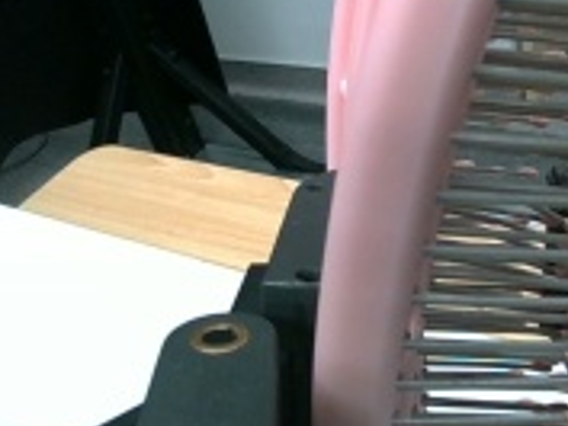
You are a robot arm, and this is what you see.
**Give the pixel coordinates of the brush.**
(425, 100)

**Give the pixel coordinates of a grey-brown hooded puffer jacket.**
Not found.

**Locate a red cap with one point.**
Red cap not found.

